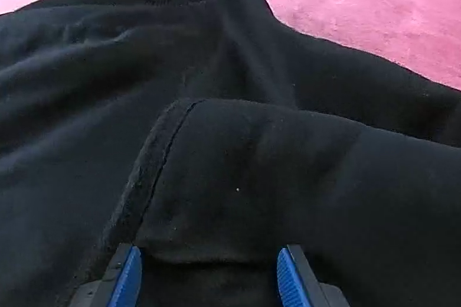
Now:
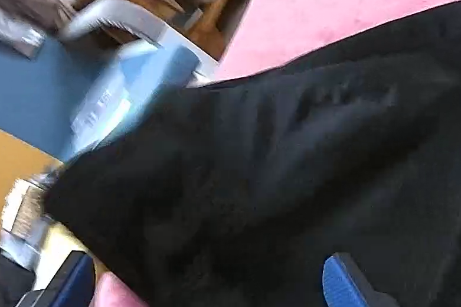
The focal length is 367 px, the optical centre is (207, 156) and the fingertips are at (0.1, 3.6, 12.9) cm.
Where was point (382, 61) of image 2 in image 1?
[123, 8]
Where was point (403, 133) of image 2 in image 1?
[120, 72]
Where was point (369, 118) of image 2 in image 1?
[91, 54]
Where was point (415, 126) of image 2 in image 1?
[135, 67]
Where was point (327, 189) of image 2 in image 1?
[27, 115]
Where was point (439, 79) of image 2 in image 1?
[175, 27]
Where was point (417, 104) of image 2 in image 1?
[145, 47]
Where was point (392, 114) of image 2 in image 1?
[116, 53]
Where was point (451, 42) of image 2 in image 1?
out of view
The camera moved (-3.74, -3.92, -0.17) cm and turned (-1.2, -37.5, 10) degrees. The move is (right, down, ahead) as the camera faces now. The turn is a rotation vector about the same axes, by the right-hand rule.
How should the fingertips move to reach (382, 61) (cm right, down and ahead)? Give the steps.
Same point in image 1: (123, 8)
Lens distortion: significant, but it mostly cancels in the depth
Without the rotation = (123, 8) rotated by (1.2, 37.5, -10) degrees = (346, -13)
Parallax in y = -13 - 61 = -74 px
Pixels from centre = -13 - 156 = -169 px
Depth = (focal length × move down - pixels from centre × move ahead) / parallax = (367 × (-3.92) - (-169) × (-0.17)) / (-74) = (-1438.64 - 28.73) / (-74) = -1467.37 / (-74) = 19.8 cm
Right of the camera ≈ 10.5 cm
Down from the camera ≈ -5.7 cm
Offset = (right, down, depth) - fingertips = (10.5, -5.7, 19.8) - (0.1, 3.6, 12.9) = (10.4, -9.3, 6.9) cm
Between the fingers? no
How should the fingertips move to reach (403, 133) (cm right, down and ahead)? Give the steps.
Same point in image 1: (120, 72)
Lens distortion: significant, but it mostly cancels in the depth
Without the rotation = (120, 72) rotated by (1.2, 37.5, -10) degrees = (355, 54)
Parallax in y = 54 - 133 = -79 px
Pixels from centre = 54 - 156 = -102 px
Depth = (focal length × move down - pixels from centre × move ahead) / parallax = (367 × (-3.92) - (-102) × (-0.17)) / (-79) = (-1438.64 - 17.34) / (-79) = -1455.98 / (-79) = 18.4 cm
Right of the camera ≈ 10.9 cm
Down from the camera ≈ -1.3 cm
Offset = (right, down, depth) - fingertips = (10.9, -1.3, 18.4) - (0.1, 3.6, 12.9) = (10.8, -4.9, 5.5) cm
Between the fingers? no
